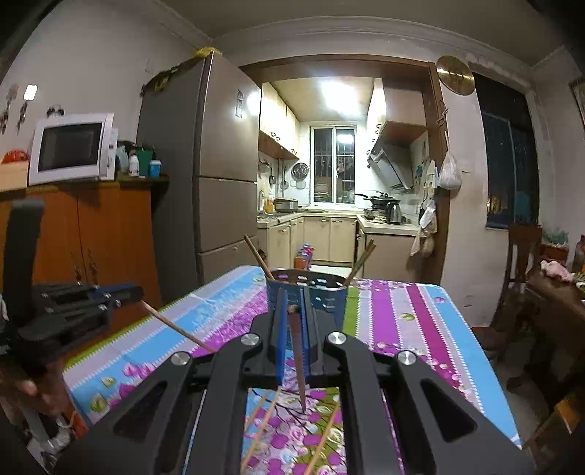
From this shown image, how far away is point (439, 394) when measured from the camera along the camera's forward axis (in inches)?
1.77

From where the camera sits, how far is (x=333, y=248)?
327.6cm

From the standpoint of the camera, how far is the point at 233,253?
48.44 inches

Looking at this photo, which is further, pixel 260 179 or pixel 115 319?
pixel 260 179

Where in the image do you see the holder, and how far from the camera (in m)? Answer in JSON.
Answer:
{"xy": [329, 300], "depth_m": 0.357}

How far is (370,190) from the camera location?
3425mm

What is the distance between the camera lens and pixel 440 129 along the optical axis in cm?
118.9

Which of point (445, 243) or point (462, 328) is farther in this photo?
point (445, 243)

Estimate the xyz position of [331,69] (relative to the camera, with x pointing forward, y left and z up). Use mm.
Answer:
(1385, -298, 1381)

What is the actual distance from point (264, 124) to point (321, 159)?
1792mm

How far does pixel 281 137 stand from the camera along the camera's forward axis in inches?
100.24

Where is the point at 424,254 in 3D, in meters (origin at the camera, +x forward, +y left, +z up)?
(1.440, -0.953, -0.096)

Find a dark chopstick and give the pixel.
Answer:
(299,362)

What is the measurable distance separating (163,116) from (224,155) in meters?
0.465

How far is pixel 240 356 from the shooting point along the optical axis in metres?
0.068

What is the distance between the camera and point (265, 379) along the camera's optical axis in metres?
0.063

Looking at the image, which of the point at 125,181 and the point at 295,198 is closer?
the point at 125,181

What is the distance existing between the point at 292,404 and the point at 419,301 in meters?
0.482

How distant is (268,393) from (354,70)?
2.012m
